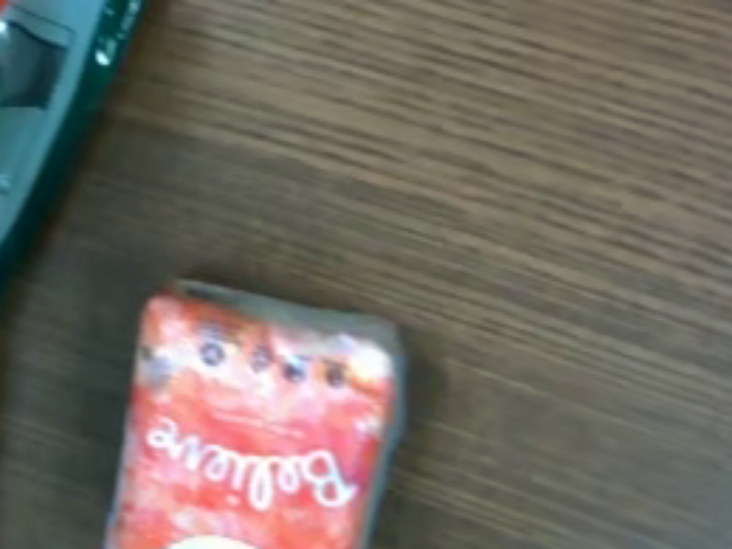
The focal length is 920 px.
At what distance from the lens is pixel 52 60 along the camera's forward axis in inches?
7.44

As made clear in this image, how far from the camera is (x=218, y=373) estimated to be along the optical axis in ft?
0.608

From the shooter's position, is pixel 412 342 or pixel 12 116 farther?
pixel 412 342

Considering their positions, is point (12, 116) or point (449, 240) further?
point (449, 240)

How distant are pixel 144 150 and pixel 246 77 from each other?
28 mm

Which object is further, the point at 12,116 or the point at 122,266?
the point at 122,266

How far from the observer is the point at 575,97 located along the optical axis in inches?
8.07

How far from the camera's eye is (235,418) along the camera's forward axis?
0.614ft

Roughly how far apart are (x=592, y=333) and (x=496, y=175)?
0.132 ft

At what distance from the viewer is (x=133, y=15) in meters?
0.198

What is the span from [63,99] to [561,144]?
0.349ft

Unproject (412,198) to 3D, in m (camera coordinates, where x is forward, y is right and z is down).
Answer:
(0.208, 0.009, -0.016)

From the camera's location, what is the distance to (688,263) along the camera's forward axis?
210 millimetres

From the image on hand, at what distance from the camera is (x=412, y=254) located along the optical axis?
8.28 inches

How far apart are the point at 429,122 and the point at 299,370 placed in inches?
2.43

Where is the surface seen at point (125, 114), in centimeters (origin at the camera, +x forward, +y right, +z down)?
(20.6, -5.5, -3.7)

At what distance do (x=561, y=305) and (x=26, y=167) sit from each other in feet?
0.397

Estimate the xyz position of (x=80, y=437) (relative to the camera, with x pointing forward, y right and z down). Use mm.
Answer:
(219, -71, 41)

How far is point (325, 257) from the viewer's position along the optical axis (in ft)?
0.691

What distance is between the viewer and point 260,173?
208 millimetres

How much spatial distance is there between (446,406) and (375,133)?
0.063 meters
